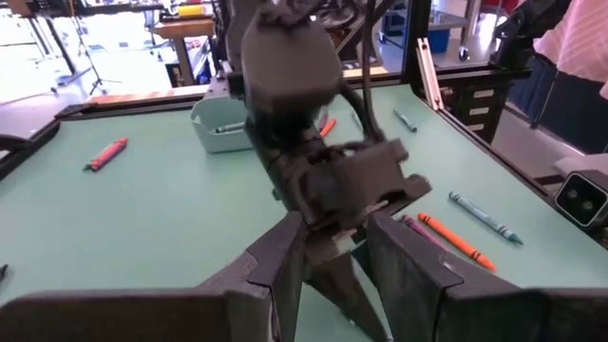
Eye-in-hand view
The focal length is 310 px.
From the camera's view, to sweep the orange crayon at x=429, y=221 away from the gripper, do you sweep to the left? No.
Reading the camera's view from left to right, is the gripper reached after the blue-grey crayon at x=461, y=200? No.
